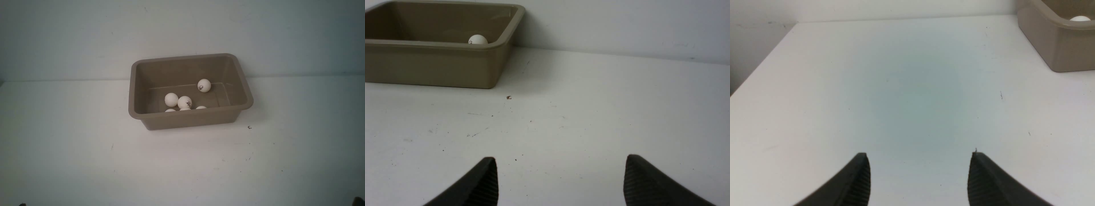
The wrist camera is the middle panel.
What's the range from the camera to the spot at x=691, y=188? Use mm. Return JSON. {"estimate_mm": 285}
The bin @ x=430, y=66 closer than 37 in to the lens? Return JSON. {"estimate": true}
